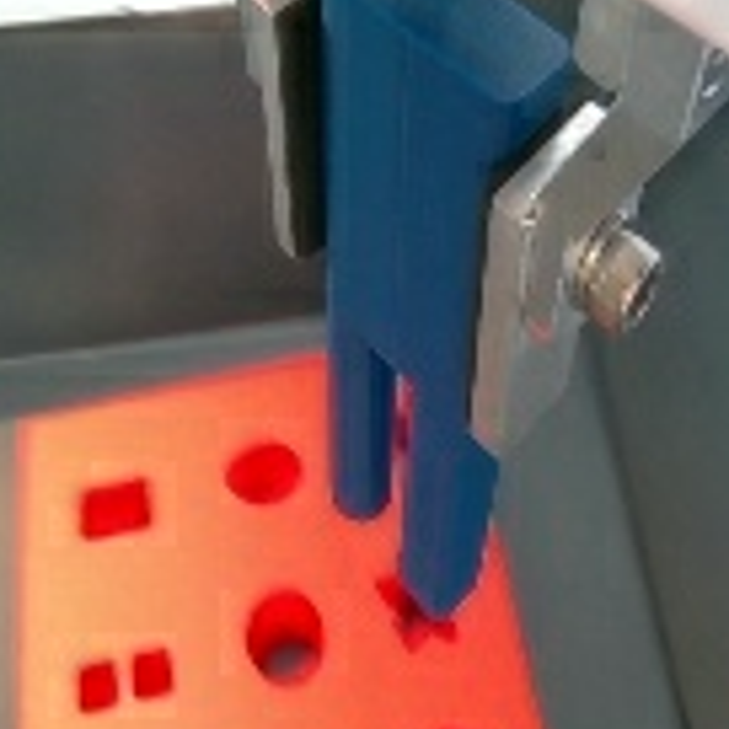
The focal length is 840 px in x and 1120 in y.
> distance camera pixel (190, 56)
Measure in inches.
The depth is 16.9 inches.
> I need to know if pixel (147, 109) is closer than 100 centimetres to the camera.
yep
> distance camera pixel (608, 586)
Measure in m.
0.453 metres, roughly.
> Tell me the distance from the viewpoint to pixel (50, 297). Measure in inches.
Estimated at 19.6 inches.
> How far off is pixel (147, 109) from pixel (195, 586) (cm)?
18.6 centimetres or so.
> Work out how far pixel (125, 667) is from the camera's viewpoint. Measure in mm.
Pixel (125, 667) sits about 379 millimetres away.
